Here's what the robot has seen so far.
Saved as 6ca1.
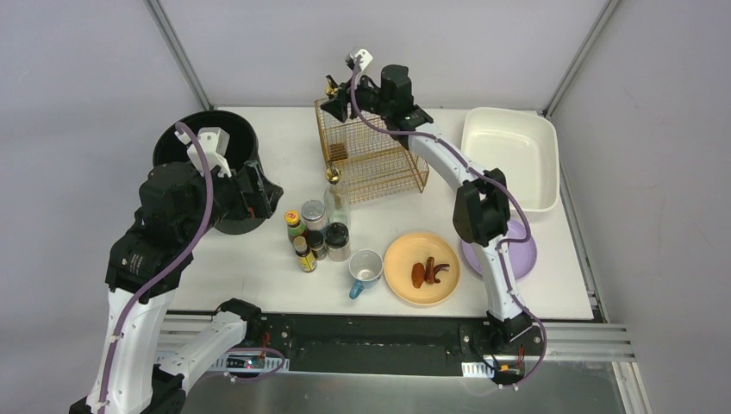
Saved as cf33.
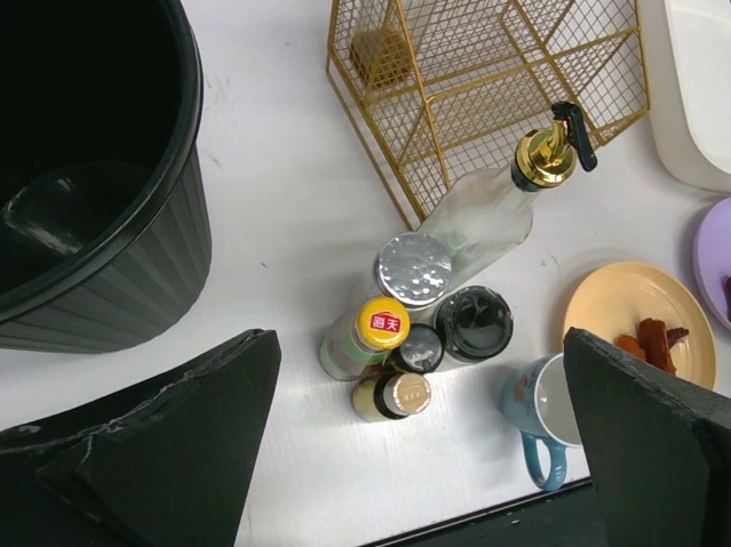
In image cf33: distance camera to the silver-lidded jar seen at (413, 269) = 36.4 cm.
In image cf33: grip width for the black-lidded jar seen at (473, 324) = 6.4 cm.
